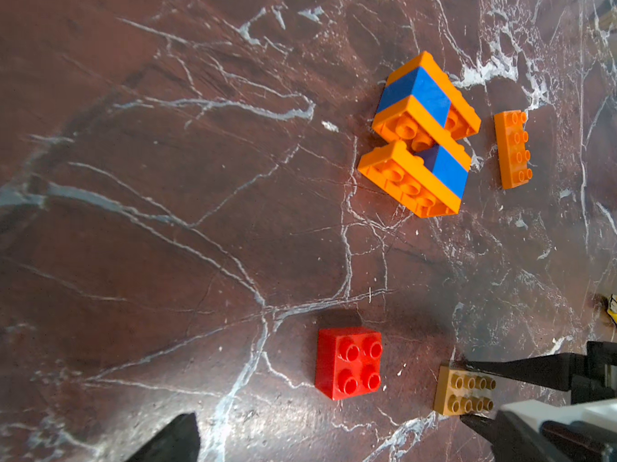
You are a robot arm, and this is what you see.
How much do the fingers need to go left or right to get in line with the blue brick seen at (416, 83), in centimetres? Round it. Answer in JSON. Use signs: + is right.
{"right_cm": 4}
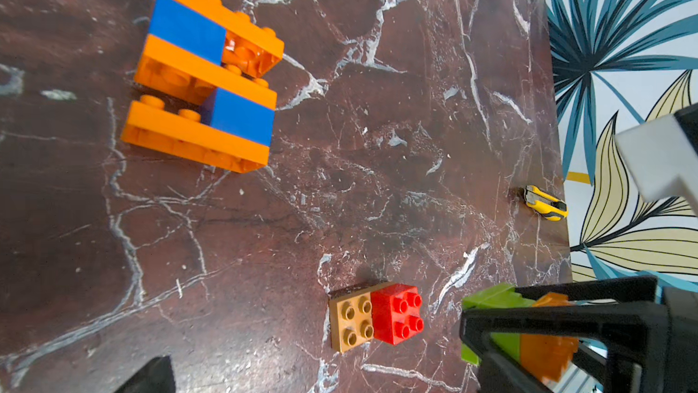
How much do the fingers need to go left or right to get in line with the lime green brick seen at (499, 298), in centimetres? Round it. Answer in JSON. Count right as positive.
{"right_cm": 10}
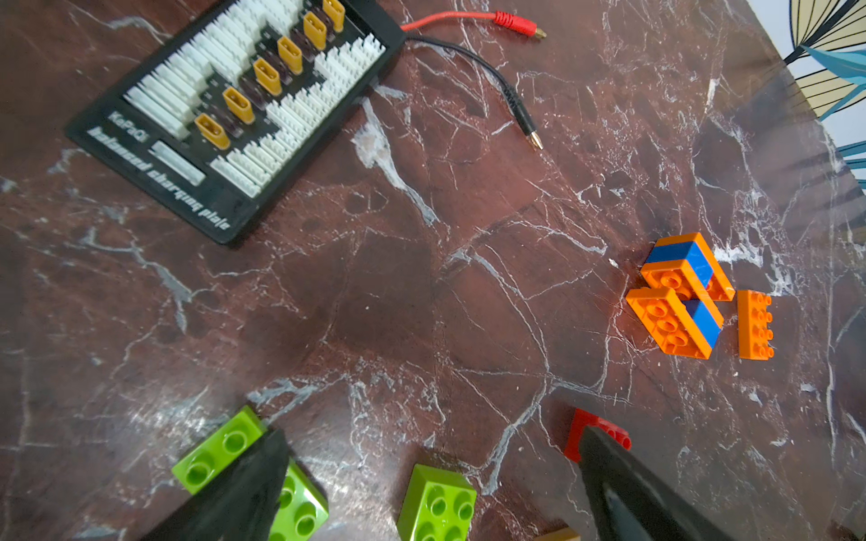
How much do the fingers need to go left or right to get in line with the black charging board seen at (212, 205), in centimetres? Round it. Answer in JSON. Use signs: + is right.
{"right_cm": -9}
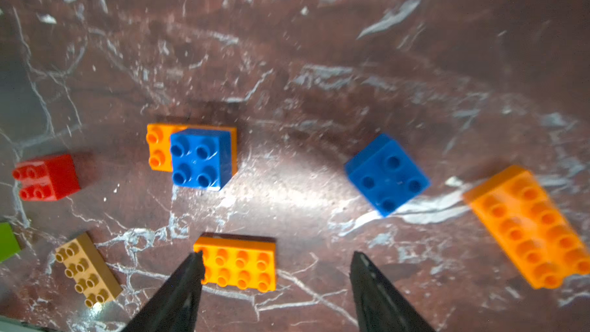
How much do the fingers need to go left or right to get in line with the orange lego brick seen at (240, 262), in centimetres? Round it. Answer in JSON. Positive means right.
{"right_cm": -3}
